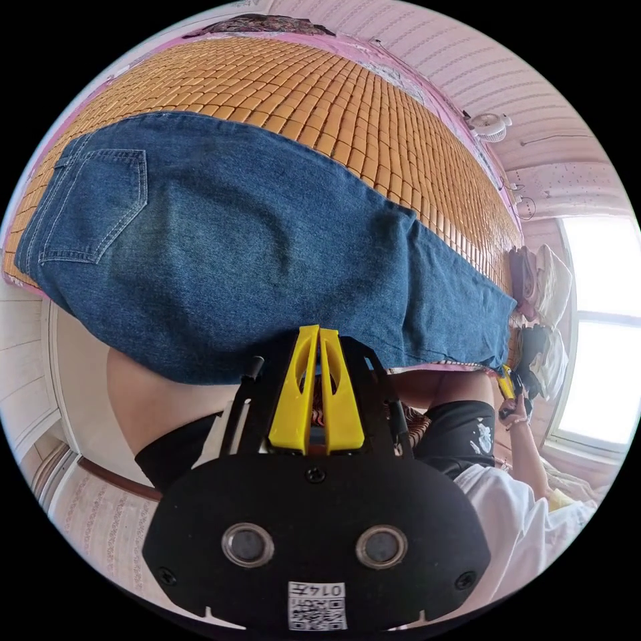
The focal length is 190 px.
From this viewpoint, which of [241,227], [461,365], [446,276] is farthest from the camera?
[461,365]

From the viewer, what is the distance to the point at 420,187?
281 millimetres

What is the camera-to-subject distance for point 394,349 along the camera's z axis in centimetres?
23.7

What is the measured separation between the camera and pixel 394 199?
25.1cm

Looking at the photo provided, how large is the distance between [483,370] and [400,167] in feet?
2.061

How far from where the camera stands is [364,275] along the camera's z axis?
21.1 cm

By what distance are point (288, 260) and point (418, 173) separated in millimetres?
367

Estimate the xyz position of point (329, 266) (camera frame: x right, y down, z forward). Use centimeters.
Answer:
(0.8, -6.4, 19.5)

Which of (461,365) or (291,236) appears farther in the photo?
(461,365)

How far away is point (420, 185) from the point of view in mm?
282

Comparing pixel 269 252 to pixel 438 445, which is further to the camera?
pixel 438 445

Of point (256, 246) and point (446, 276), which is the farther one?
point (446, 276)

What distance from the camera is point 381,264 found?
21.7 cm

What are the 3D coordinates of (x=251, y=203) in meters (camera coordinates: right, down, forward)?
(-0.067, -0.115, 0.147)

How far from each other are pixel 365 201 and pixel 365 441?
259 mm

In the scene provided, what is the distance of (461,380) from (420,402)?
0.585ft

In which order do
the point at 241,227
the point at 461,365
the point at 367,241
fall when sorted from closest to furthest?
the point at 241,227, the point at 367,241, the point at 461,365

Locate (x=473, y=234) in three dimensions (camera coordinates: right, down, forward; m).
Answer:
(0.420, -0.257, 0.380)

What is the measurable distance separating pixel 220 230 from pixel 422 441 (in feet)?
1.611

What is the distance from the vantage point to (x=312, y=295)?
189 millimetres

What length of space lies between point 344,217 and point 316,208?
0.121 feet

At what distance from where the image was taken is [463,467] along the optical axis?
0.801 ft

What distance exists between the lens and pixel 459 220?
0.350m
